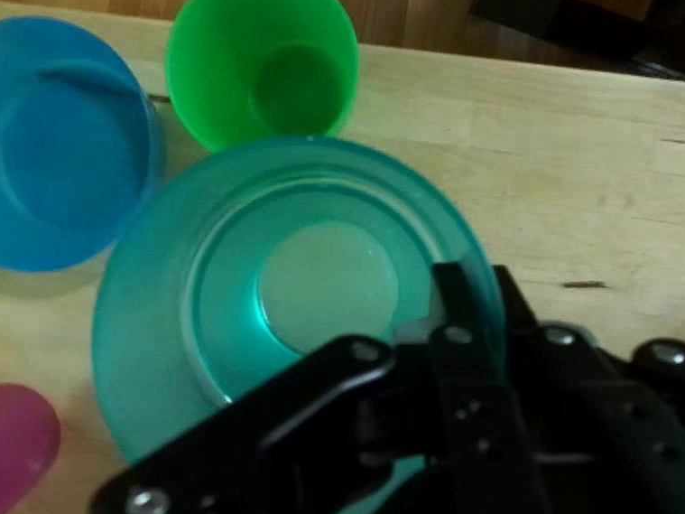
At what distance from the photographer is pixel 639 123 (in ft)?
1.047

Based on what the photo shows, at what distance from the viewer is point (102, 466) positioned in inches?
14.53

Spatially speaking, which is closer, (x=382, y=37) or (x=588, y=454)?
(x=588, y=454)

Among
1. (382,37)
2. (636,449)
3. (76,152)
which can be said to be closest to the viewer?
(636,449)

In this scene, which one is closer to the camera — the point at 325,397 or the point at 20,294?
the point at 325,397

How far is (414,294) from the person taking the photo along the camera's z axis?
180 millimetres

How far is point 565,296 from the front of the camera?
0.331 m

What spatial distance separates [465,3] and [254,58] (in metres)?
0.955

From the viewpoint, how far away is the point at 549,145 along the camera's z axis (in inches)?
12.79

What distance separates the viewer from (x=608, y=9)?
1137mm

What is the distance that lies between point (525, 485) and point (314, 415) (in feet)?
0.116

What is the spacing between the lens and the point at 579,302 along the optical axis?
331 mm

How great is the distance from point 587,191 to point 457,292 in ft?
0.667

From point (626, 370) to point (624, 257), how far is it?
225 millimetres

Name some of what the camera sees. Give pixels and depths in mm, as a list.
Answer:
- round blue cup [30, 144]: 353 mm
- bright green tapered cup [257, 59]: 322 mm

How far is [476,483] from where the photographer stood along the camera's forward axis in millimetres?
81

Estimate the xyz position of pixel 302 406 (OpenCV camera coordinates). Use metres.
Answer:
(-0.006, 0.023, 0.105)

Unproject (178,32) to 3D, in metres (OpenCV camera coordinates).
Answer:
(-0.064, -0.087, 0.255)
